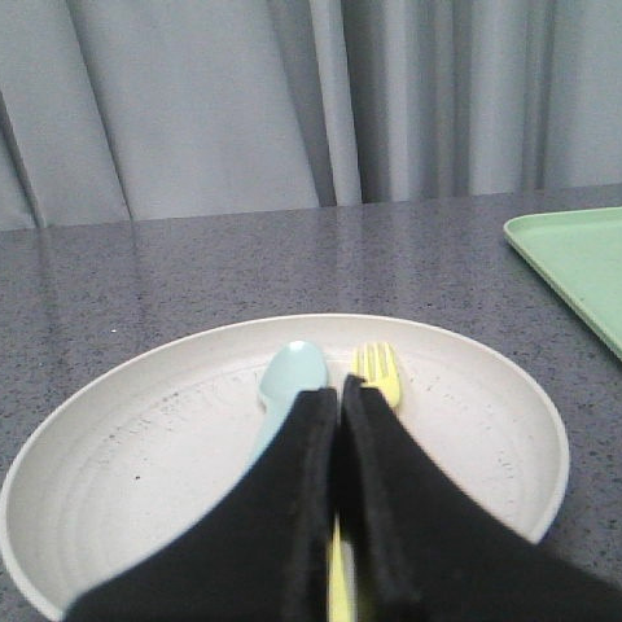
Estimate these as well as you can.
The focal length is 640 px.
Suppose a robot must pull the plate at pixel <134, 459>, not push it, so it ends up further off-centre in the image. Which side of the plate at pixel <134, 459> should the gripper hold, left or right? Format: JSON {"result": "left"}
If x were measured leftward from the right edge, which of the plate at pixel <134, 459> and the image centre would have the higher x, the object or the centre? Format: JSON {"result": "the object"}
